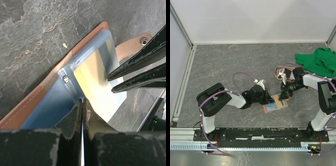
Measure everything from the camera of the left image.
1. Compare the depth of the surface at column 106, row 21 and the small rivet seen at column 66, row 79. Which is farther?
The surface at column 106, row 21.
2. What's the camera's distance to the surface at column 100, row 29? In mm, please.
159 millimetres.
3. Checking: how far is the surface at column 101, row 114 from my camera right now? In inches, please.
6.7 inches.
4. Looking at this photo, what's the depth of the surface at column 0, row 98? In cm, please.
9.7 centimetres.
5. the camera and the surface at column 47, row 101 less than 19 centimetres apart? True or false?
True.
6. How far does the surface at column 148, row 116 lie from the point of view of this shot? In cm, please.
36.4 centimetres.
